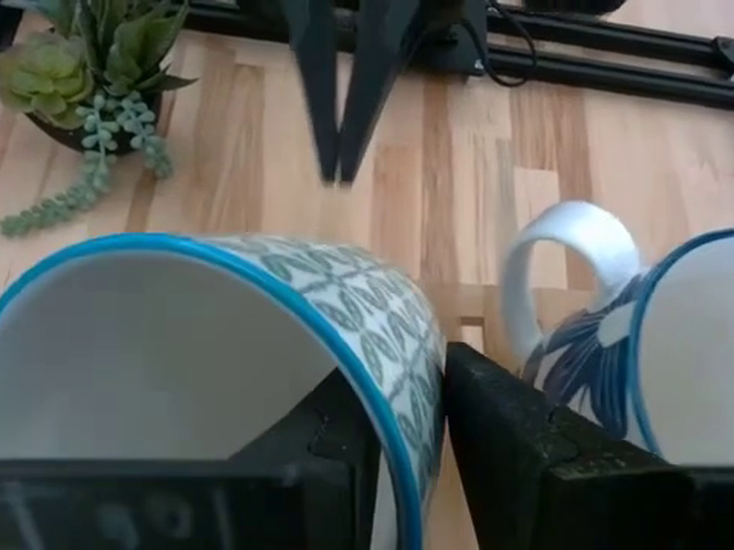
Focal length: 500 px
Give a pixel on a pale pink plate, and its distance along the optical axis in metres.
I don't see the pale pink plate anywhere in the frame.
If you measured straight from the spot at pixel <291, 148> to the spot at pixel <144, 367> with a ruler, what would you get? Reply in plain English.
Measured point to point, the spot at pixel <291, 148> and the spot at pixel <144, 367> are 0.341 m apart.
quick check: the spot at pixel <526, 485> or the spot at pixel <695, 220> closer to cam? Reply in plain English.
Looking at the spot at pixel <526, 485> and the spot at pixel <695, 220>, what sits nearer the lens is the spot at pixel <526, 485>.
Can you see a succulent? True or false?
true
